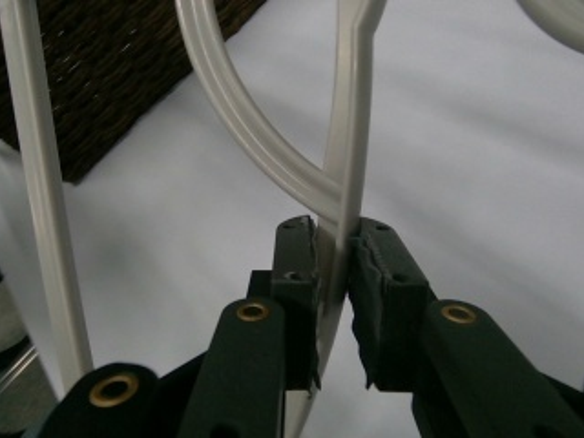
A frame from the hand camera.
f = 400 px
Q1. In this picture, how far from the camera is the spot at x=508, y=314?
1: 0.074 m 2: 0.035 m 3: 0.158 m
A1. 3

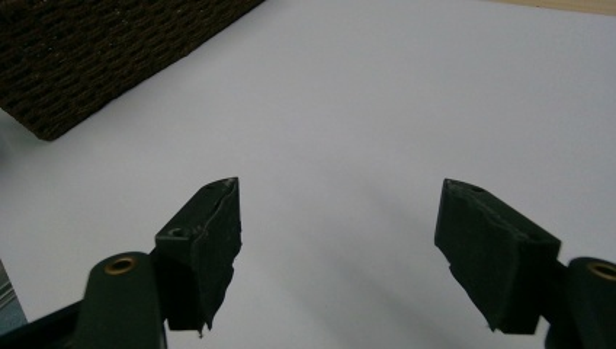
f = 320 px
Q2. In this picture, how far from the camera is the spot at x=323, y=86?
1: 0.313 m 2: 0.150 m
A2. 1

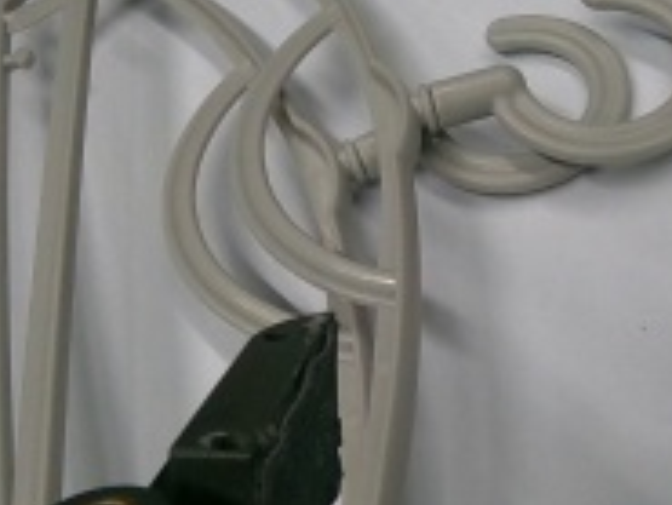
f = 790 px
Q3. In this picture, how far from the camera is the spot at x=187, y=107?
1: 0.286 m 2: 0.614 m 3: 0.133 m
A3. 1

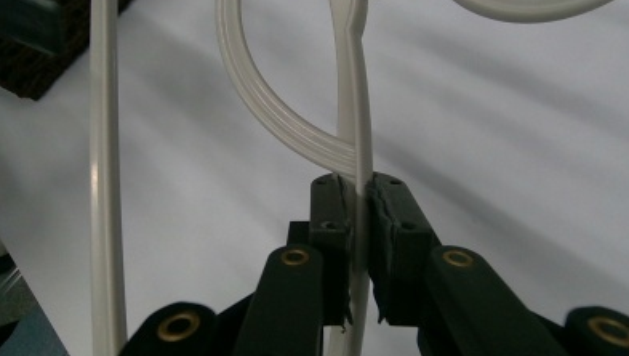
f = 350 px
Q4. In this picture, how far from the camera is the spot at x=239, y=188?
1: 0.417 m 2: 0.207 m 3: 0.103 m
A4. 2

